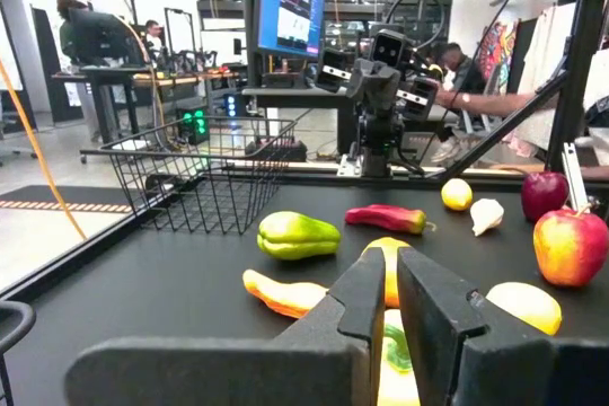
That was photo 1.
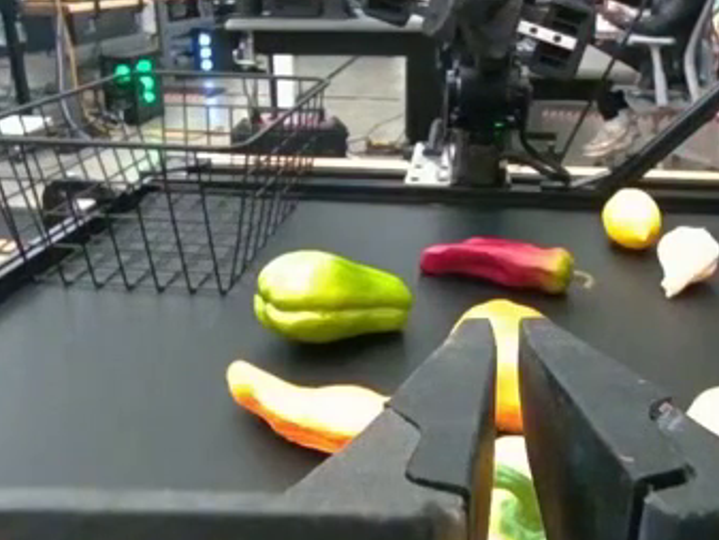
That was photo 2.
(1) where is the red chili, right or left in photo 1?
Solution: right
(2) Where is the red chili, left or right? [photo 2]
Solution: right
